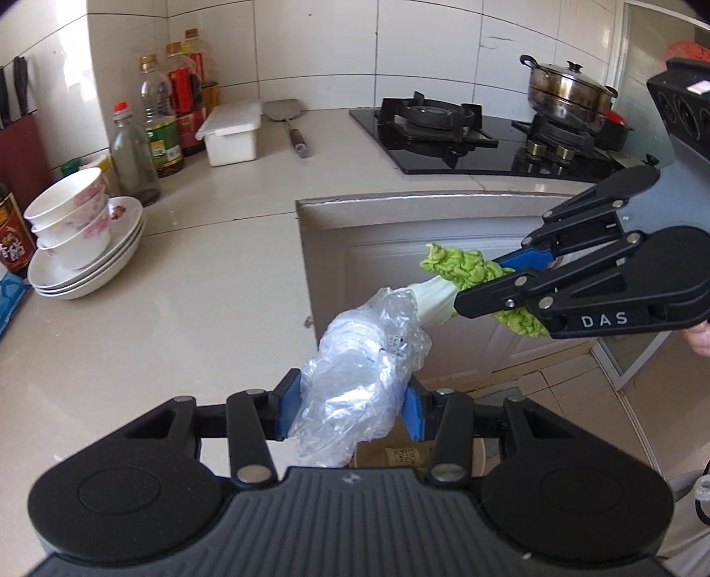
- How much is the distance from the crumpled plastic bottle at [360, 364] to the spot at [433, 306]? No need to be exact.
- 6 cm
- How far does the spot at [471, 72] lie from the point of view of this shot? No need to be exact.
- 80 cm
- How much distance separates the camera from the crumpled plastic bottle at [360, 364]? No need to be exact.
- 13 cm
- In this image, which is closer: the spot at [125, 131] or the stove at [479, 133]?
- the spot at [125, 131]
- delta depth the spot at [320, 305] vs the spot at [433, 306]? No need to be exact.
- 50 cm
